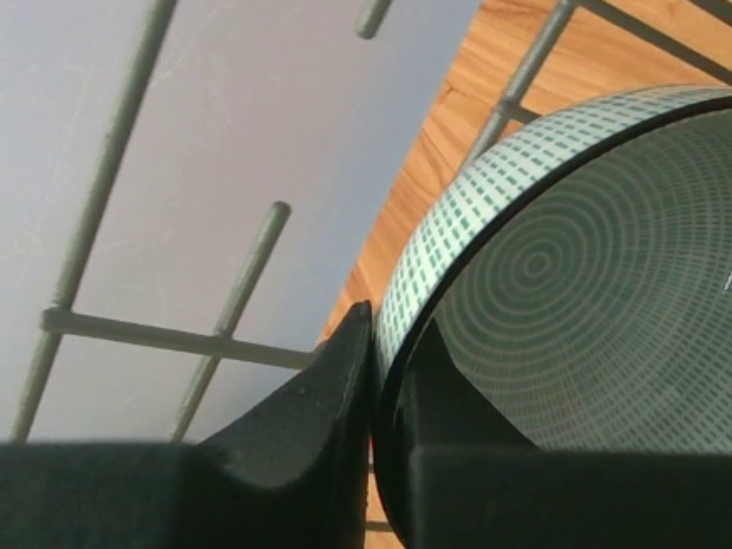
Could you check if the spot at pixel (608,364) is closer to the camera than 10 centimetres?

no

Check if the spot at pixel (595,82) is closer to camera than the spot at pixel (570,409).

no

what is distance of the spot at pixel (724,189) to the camera

That's 14.9 centimetres.

closest to cam between the spot at pixel (567,369) and the spot at pixel (407,303)?

Looks like the spot at pixel (407,303).

What's the distance between the spot at pixel (595,82) and the spot at pixel (567,369)?

I'd say 26.7 centimetres.

i need the depth for the spot at pixel (695,258)

Estimated at 16.3 centimetres.

Determine the distance from the spot at pixel (724,189) to the spot at pixel (608,364).

My estimate is 5.0 centimetres.

